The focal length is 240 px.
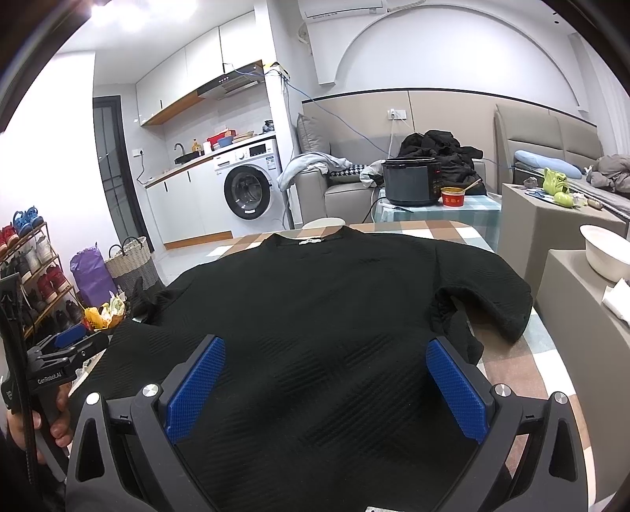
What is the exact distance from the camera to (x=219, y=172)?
230.3cm

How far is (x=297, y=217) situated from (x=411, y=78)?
7.874 feet

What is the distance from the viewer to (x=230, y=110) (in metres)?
2.82

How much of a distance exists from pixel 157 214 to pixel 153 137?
1450 mm

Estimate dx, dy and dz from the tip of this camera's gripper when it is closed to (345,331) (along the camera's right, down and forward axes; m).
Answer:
(0.024, 0.033, 0.152)

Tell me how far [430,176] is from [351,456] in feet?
4.29

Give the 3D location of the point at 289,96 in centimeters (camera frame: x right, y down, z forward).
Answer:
(-36.2, -182.3, 201.0)

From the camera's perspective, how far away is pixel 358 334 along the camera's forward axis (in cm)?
25.3

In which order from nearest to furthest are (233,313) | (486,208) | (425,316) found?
1. (425,316)
2. (233,313)
3. (486,208)

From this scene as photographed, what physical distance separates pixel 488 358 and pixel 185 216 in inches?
139.18

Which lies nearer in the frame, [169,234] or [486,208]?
[486,208]

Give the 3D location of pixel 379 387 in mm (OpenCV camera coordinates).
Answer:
(47, 99, 188)

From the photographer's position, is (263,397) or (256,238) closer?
(263,397)

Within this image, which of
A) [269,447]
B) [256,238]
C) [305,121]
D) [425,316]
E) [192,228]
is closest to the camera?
[269,447]

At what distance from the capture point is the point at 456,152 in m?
1.64

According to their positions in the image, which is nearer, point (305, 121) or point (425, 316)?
point (425, 316)

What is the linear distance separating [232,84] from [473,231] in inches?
131.75

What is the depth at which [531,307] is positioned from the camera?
9.77 inches

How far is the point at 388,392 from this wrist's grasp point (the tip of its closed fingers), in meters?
0.10

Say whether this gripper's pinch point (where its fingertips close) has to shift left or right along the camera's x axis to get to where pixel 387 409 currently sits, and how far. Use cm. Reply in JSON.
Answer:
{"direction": "right", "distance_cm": 5.1}

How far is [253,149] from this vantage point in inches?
83.56

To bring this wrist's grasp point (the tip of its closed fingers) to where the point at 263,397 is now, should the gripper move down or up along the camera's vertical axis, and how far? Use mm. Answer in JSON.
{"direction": "down", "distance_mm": 74}

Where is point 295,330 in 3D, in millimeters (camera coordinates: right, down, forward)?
(-37, 74, 301)

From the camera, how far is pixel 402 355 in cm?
20.7

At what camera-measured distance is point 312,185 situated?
1946mm

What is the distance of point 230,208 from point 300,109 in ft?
4.67

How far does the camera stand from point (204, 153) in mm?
2622
